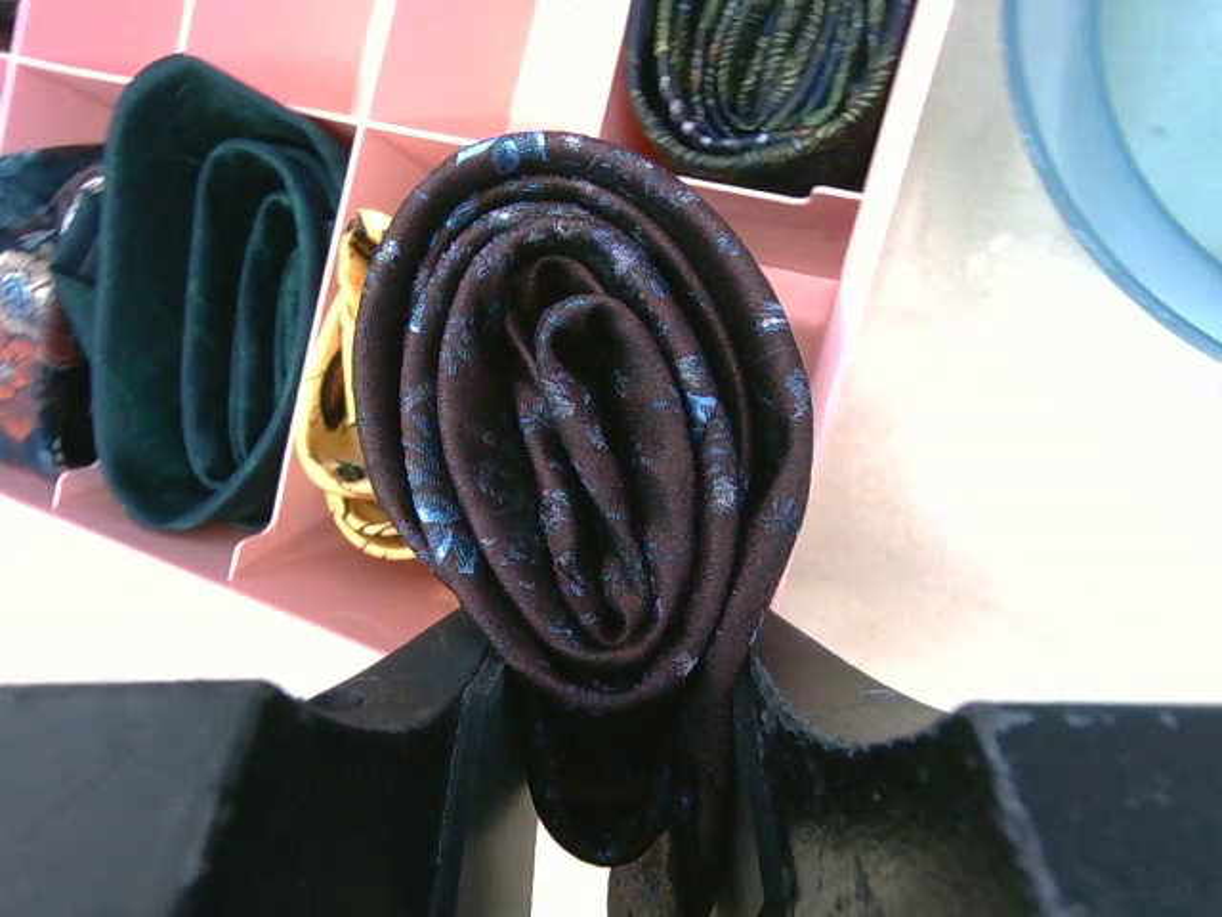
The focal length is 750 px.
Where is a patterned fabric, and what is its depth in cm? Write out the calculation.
Position in the image: (583, 396)
Edge pixels: (367, 463), (786, 560)
Apparent size = √((786 - 367)² + (560 - 463)²) = 430 px
Physical size ≈ 5.5 cm
Depth = focal length · physical size / apparent size = 750 · 5.5 / 430 = 9.6 cm
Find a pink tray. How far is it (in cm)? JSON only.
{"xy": [409, 77], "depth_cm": 19.0}
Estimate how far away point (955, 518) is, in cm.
20.5
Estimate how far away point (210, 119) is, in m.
0.19
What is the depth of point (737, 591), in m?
0.09
